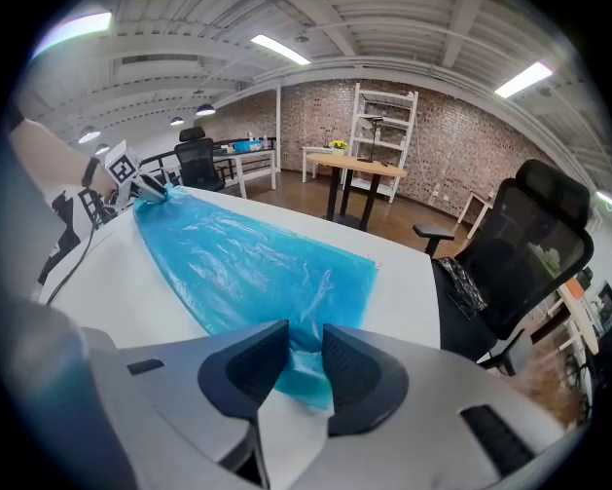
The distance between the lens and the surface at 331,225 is 24 cm.
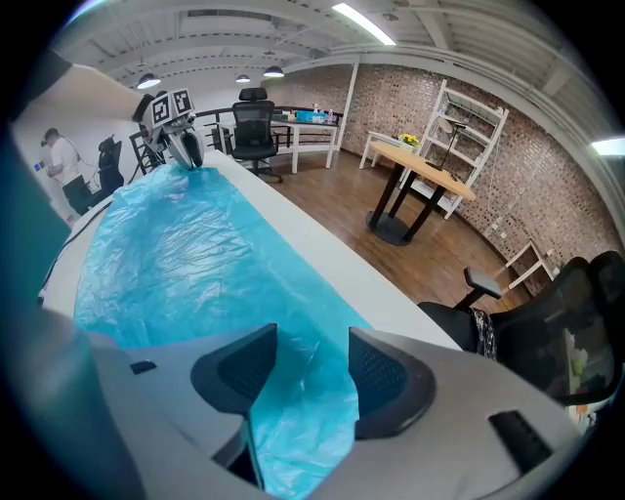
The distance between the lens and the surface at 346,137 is 322 cm.
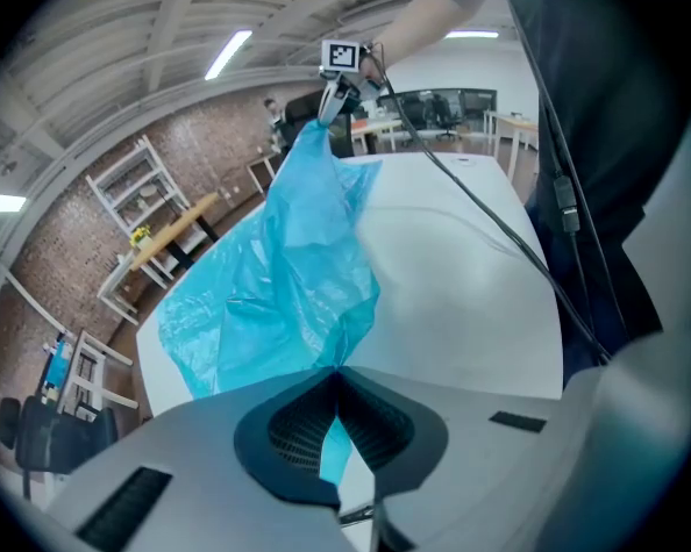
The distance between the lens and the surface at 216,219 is 293 cm.
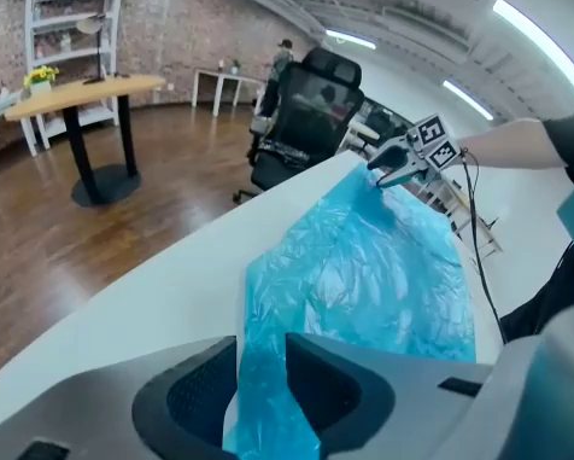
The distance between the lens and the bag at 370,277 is 20 cm.
